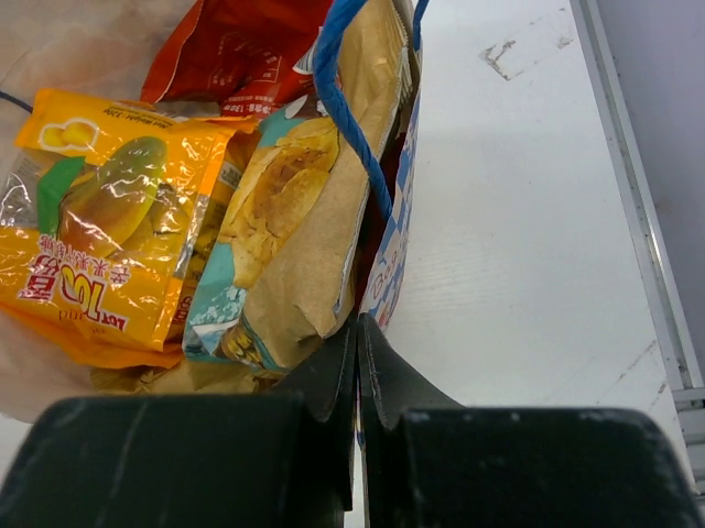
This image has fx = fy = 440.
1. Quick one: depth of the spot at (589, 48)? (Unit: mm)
about 461 mm
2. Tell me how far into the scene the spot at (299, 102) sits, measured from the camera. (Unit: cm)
about 27.0 cm
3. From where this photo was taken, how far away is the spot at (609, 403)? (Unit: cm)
about 38.0 cm
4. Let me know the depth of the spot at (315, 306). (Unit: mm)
about 118 mm
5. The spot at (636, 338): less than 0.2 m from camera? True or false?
false
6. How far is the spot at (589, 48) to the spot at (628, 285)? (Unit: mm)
about 260 mm
